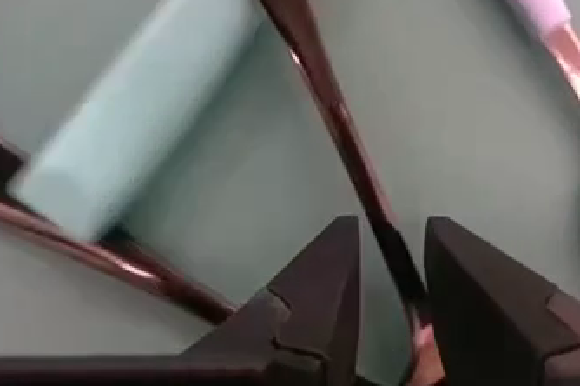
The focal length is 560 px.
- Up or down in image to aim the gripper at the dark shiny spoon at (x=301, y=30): Up.
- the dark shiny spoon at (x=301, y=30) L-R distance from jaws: Left by 1.8 centimetres.
